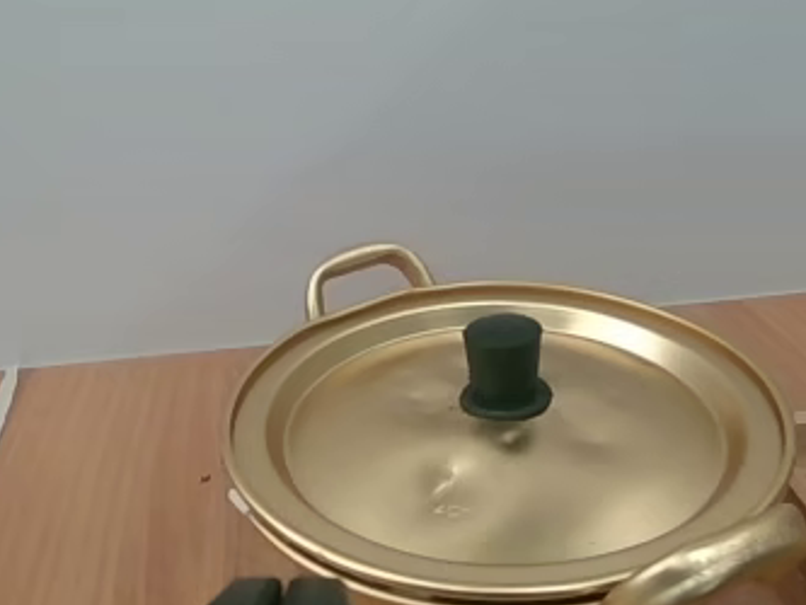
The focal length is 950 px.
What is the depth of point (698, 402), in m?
0.297
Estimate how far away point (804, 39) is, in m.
0.444
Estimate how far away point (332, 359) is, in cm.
32.9
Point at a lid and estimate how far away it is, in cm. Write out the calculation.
Position in the image: (492, 441)
Edge pixels: (228, 442), (792, 442)
Apparent span = 792 − 228 = 564 px
Real span ≈ 16.5 cm
Distance from the camera = focal length × real span ÷ apparent span = 950 × 16.5 ÷ 564 = 27.8 cm
